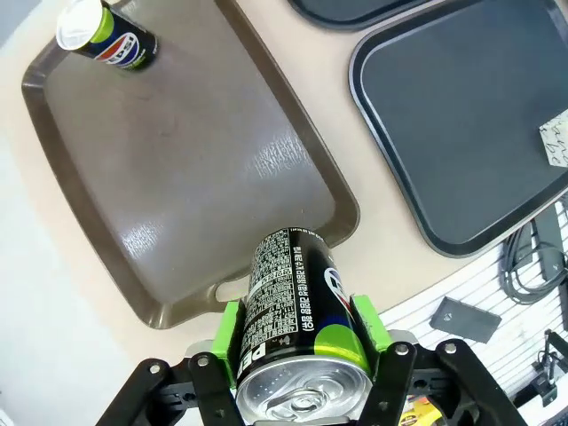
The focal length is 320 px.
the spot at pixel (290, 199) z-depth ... 334 mm
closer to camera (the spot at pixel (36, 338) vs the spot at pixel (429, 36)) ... the spot at pixel (429, 36)
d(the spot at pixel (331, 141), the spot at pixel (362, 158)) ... 37 mm
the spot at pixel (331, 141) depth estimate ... 322 mm
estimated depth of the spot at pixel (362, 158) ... 323 mm
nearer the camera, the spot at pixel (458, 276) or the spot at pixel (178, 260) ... the spot at pixel (178, 260)
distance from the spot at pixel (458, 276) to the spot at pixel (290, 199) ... 373 mm
